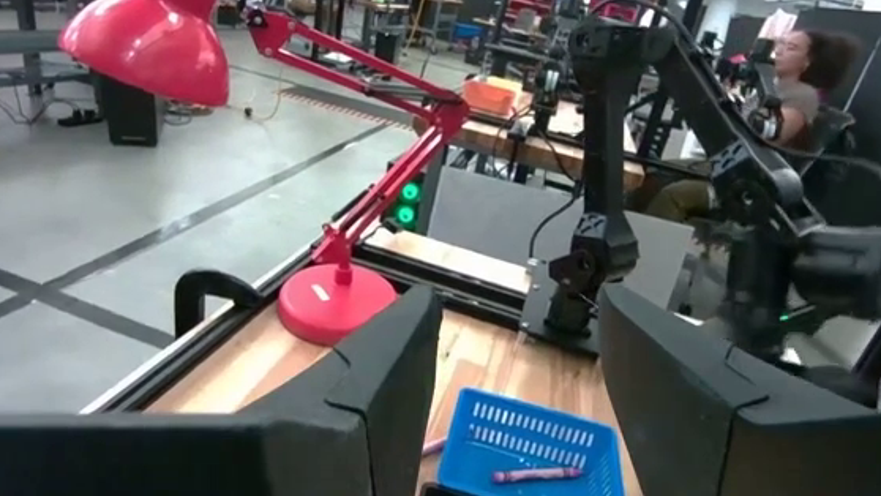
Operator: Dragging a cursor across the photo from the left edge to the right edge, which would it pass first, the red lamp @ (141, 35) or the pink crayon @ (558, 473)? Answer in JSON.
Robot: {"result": "the red lamp"}
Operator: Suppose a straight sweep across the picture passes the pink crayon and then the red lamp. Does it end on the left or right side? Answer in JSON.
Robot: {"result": "left"}
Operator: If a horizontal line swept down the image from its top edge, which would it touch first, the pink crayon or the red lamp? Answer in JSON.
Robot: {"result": "the red lamp"}
